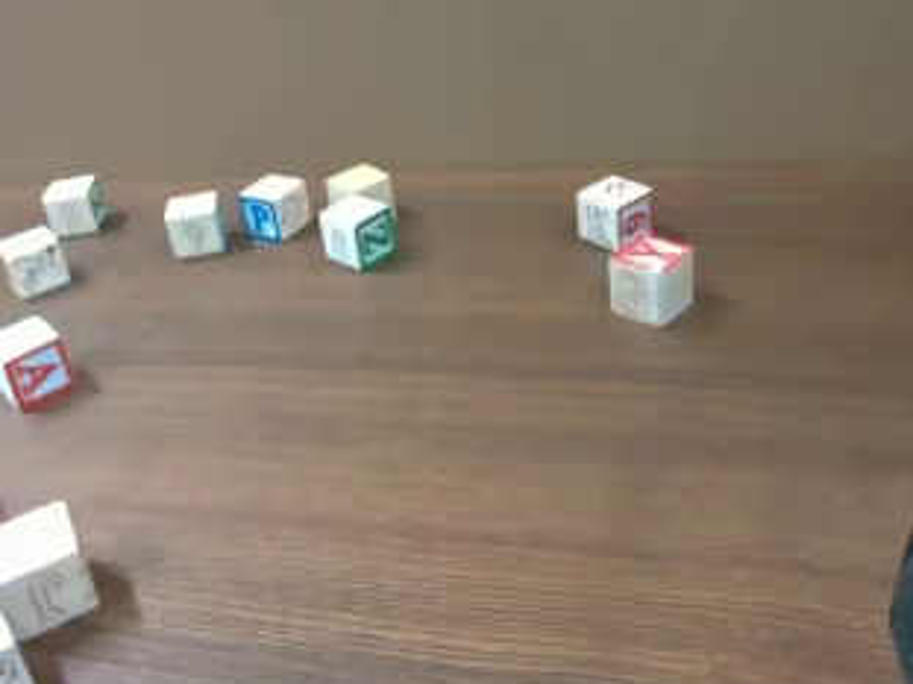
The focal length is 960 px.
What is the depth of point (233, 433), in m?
0.419
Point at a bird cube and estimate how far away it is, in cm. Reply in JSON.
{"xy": [617, 201], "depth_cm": 50.9}
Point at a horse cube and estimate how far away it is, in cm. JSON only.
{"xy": [24, 350], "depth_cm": 44.9}
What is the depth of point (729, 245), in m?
0.508
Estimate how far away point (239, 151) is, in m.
0.685
